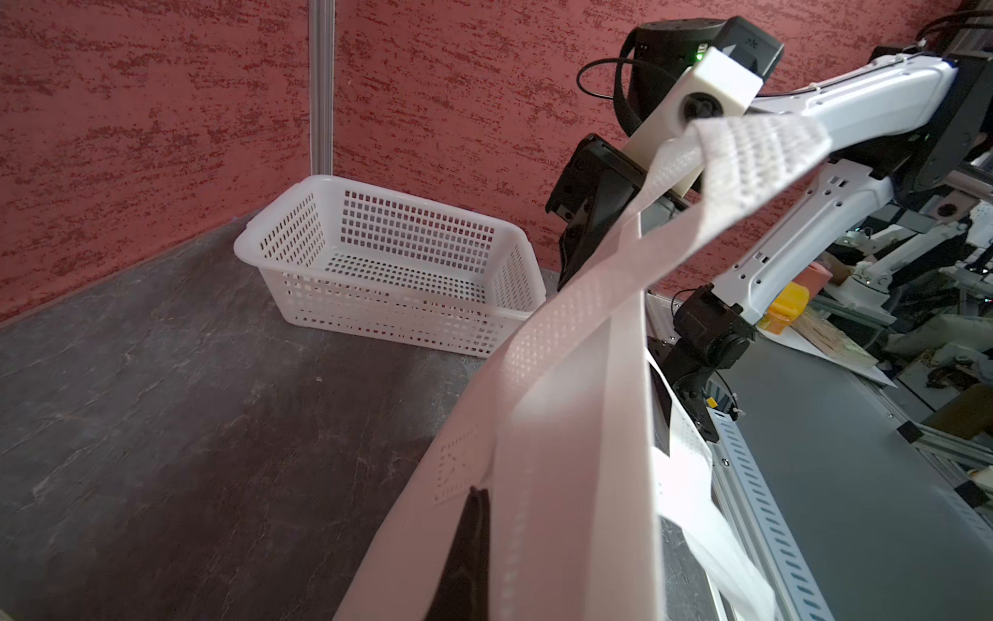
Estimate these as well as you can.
the white perforated plastic basket end-to-end length (cm)	34.8
